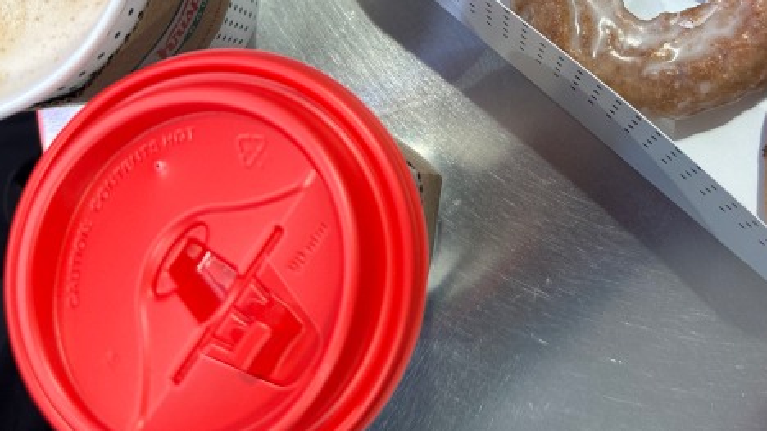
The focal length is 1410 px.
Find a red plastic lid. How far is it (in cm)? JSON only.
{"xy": [218, 256], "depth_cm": 30.2}
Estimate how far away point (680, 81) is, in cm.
38.5
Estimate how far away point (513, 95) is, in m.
0.413
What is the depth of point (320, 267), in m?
0.302
